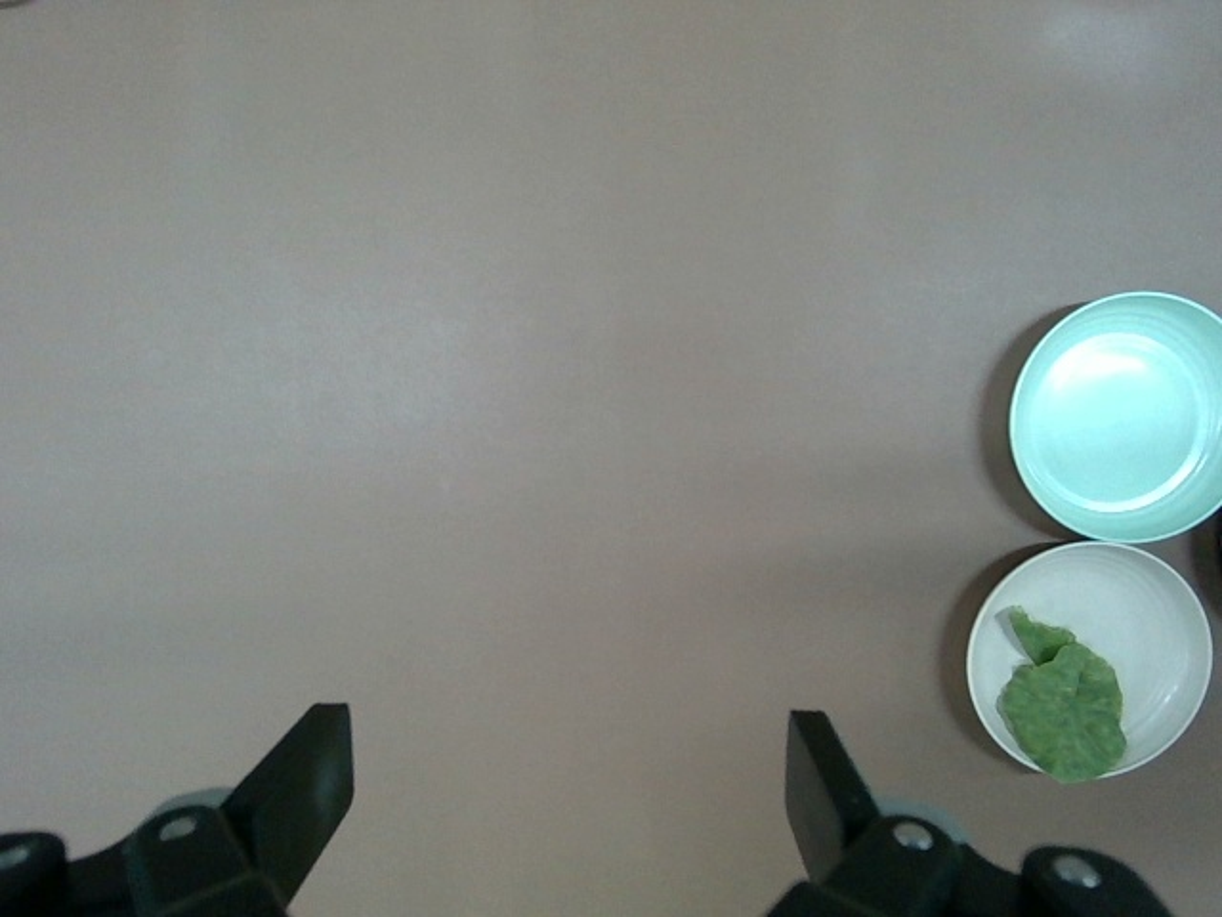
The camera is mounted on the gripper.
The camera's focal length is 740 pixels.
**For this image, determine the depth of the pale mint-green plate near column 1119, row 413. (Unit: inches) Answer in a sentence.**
The pale mint-green plate near column 1119, row 413 has a depth from the camera of 23.3 inches.

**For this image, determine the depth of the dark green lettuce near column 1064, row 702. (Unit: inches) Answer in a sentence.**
The dark green lettuce near column 1064, row 702 has a depth from the camera of 23.8 inches.

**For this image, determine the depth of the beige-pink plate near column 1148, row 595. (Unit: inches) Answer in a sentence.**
The beige-pink plate near column 1148, row 595 has a depth from the camera of 23.6 inches.

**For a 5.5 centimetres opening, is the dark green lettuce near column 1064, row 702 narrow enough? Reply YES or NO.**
NO

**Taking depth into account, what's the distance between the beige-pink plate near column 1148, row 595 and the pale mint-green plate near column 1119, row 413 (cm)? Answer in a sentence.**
distance from the beige-pink plate near column 1148, row 595 to the pale mint-green plate near column 1119, row 413 is roughly 15.1 centimetres

